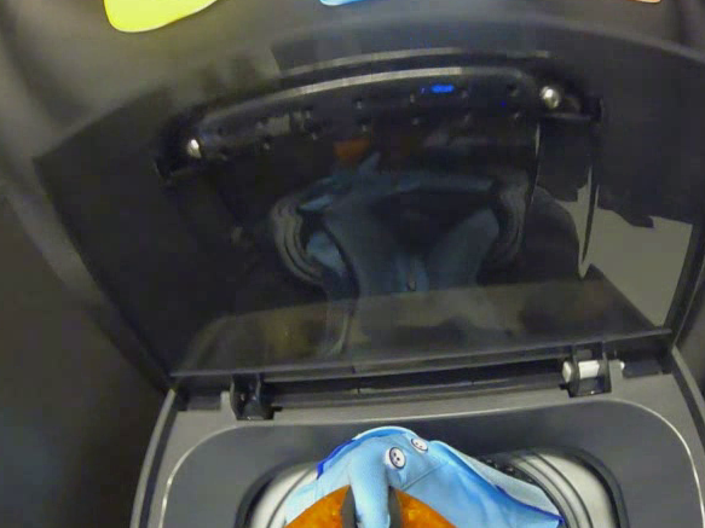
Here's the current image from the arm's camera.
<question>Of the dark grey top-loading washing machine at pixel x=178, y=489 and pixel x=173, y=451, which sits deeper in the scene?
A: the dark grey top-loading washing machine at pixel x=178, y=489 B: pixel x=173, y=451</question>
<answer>B</answer>
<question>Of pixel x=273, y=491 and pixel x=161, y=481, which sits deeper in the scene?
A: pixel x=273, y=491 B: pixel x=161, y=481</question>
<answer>A</answer>
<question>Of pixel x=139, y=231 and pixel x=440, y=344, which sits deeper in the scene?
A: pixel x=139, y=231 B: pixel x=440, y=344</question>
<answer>B</answer>
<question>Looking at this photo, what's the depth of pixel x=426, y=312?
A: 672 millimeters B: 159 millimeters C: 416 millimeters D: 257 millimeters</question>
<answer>D</answer>
